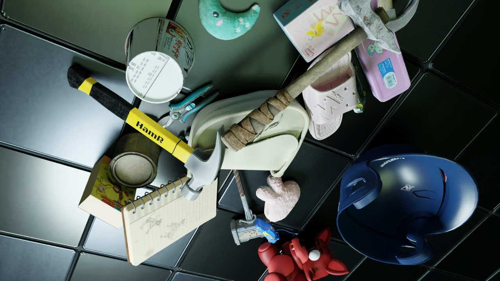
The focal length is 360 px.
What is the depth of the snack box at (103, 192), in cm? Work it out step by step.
Edges: (109, 157), (85, 211)
True size ≈ 11.9 cm
Apparent size = √((109 − 85)² + (211 − 157)²) = 59 px
Distance from the camera = focal length × true size ÷ apparent size = 360 × 11.9 ÷ 59 = 72.6 cm
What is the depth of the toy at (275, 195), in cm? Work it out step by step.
Edges: (295, 182), (265, 217)
True size ≈ 10.7 cm
Apparent size = √((295 − 265)² + (217 − 182)²) = 46 px
Distance from the camera = focal length × true size ÷ apparent size = 360 × 10.7 ÷ 46 = 83.7 cm
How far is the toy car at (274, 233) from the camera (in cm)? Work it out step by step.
Edges: (256, 218), (296, 234)
True size ≈ 10.3 cm
Apparent size = √((296 − 256)² + (234 − 218)²) = 43 px
Distance from the camera = focal length × true size ÷ apparent size = 360 × 10.3 ÷ 43 = 86.2 cm
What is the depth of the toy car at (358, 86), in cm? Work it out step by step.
Edges: (356, 66), (356, 113)
True size ≈ 9.4 cm
Apparent size = 113 − 66 = 47 px
Distance from the camera = focal length × true size ÷ apparent size = 360 × 9.4 ÷ 47 = 72.0 cm
